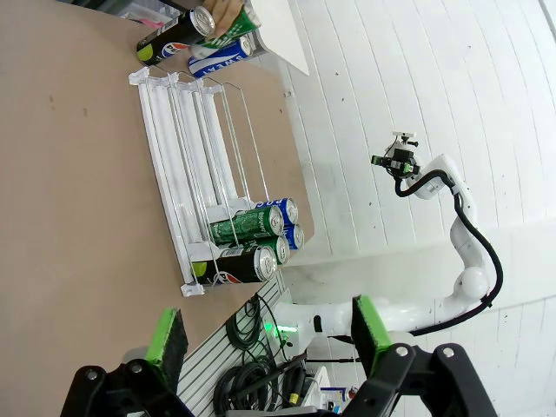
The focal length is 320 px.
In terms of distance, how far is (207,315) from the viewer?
540 mm

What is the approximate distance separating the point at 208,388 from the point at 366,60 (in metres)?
1.960

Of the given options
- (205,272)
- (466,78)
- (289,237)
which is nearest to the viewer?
(205,272)

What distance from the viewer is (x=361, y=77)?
1.853 metres

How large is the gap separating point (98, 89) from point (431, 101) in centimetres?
189.0

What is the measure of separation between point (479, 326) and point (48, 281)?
94.16 inches

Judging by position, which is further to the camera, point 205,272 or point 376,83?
point 376,83

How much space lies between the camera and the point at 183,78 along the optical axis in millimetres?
577

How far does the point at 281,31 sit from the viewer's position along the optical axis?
4.099 feet

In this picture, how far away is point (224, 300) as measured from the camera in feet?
1.951

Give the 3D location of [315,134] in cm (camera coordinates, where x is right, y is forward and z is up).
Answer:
(26.0, 204.8, 51.8)

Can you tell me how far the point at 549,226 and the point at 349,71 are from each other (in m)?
1.716

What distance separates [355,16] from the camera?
1.771 meters

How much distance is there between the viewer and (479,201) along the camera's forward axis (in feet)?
5.658

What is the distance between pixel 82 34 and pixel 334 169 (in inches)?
71.33

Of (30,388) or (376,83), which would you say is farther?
(376,83)

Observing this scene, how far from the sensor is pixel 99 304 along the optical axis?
350 millimetres

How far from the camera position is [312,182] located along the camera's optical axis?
2.111 meters

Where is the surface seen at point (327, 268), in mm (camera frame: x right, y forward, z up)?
(359, 2169, -392)

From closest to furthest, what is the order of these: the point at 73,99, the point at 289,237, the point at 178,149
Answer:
the point at 73,99, the point at 178,149, the point at 289,237

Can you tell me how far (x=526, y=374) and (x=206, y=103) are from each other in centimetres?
282.8

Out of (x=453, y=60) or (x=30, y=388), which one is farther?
(x=453, y=60)

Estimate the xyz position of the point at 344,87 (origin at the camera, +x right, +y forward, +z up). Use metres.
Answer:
(0.440, 1.908, 0.809)
